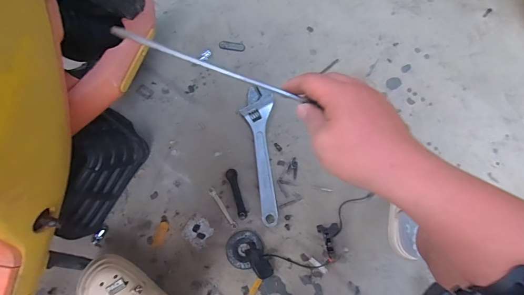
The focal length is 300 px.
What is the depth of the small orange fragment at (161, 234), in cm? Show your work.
Edges: (166, 221), (154, 247)
True size across the line of sight ≈ 6.9 cm
Apparent size = sqrt((166 - 154)^2 + (247 - 221)^2) = 29 px
Depth = focal length * true size / apparent size = 300 * 6.9 / 29 = 71.4 cm
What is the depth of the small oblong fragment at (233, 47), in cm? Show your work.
Edges: (218, 44), (245, 47)
True size across the line of sight ≈ 7.5 cm
Apparent size = sqrt((245 - 218)^2 + (47 - 44)^2) = 27 px
Depth = focal length * true size / apparent size = 300 * 7.5 / 27 = 83.3 cm
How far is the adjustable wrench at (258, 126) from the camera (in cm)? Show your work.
Edges: (258, 87), (264, 224)
True size across the line of sight ≈ 34.7 cm
Apparent size = sqrt((264 - 258)^2 + (224 - 87)^2) = 137 px
Depth = focal length * true size / apparent size = 300 * 34.7 / 137 = 76.0 cm
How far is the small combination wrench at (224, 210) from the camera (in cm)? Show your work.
Edges: (209, 188), (235, 227)
True size across the line of sight ≈ 11.6 cm
Apparent size = sqrt((235 - 209)^2 + (227 - 188)^2) = 47 px
Depth = focal length * true size / apparent size = 300 * 11.6 / 47 = 74.0 cm
